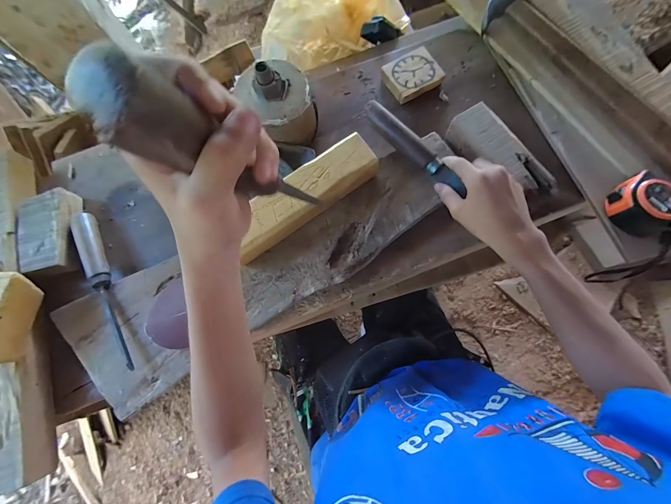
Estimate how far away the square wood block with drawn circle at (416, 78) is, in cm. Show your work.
Edges: (387, 88), (436, 62)
Physical span ~ 8.5 cm
Span in the image = sqrt((436 - 387)**2 + (88 - 62)**2) = 55 px
Focal length ~ 280 px
Depth = focal length * physical span / span in the image = 280 * 8.5 / 55 = 43.3 cm
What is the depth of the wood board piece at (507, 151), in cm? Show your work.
Edges: (468, 108), (550, 189)
Physical span ~ 15.6 cm
Span in the image = sqrt((550 - 468)**2 + (189 - 108)**2) = 115 px
Depth = focal length * physical span / span in the image = 280 * 15.6 / 115 = 38.0 cm
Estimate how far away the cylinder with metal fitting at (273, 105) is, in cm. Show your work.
Edges: (248, 67), (312, 141)
Physical span ~ 13.4 cm
Span in the image = sqrt((312 - 248)**2 + (141 - 67)**2) = 98 px
Depth = focal length * physical span / span in the image = 280 * 13.4 / 98 = 38.3 cm
